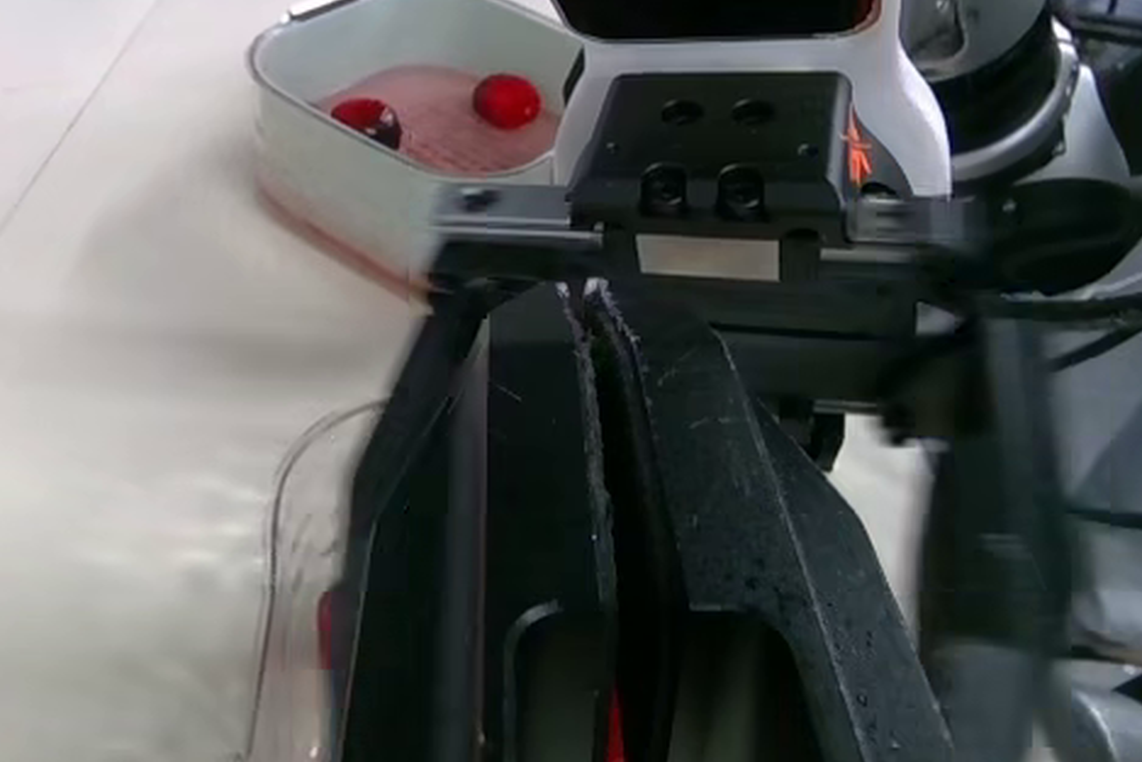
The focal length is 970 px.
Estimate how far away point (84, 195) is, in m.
0.438
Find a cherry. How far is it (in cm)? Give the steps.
Pixel: (505, 101)
Opposite edges: (473, 102), (539, 102)
Size in pixels = 539 − 473 = 66 px
Actual size ≈ 3.3 cm
Depth = focal length × actual size / size in pixels = 970 × 3.3 / 66 = 48.5 cm
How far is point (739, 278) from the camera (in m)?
0.125
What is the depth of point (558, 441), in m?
0.066
